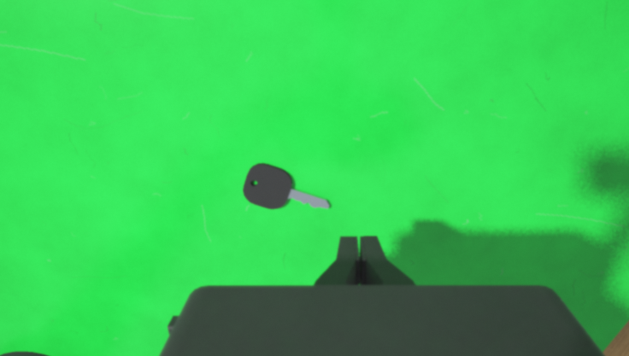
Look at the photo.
In this picture, how far from the camera is the key at (x=275, y=189)?
24 cm, roughly.
What's the depth to pixel (x=490, y=104)?
Roughly 22 cm.
Is the distance from the camera to pixel (x=149, y=346) smaller than the distance from the camera to pixel (x=329, y=1)? Write 1 for yes and 0 for no.
0
I'd like the distance from the camera to pixel (x=78, y=144).
Its depth is about 23 cm.
Give an estimate of the distance between the key at (x=275, y=189) and pixel (x=490, y=104).
approx 13 cm
